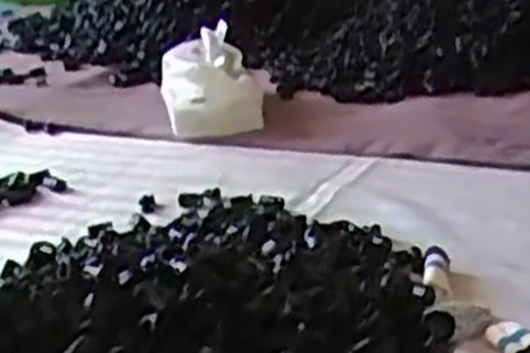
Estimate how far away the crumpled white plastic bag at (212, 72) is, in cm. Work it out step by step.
Endpoints: (220, 19), (220, 136)
Actual size: about 11.5 cm
Size in the image = 136 - 19 = 117 px
Focal length: about 930 px
Distance = focal length * actual size / size in the image = 930 * 11.5 / 117 = 91.4 cm
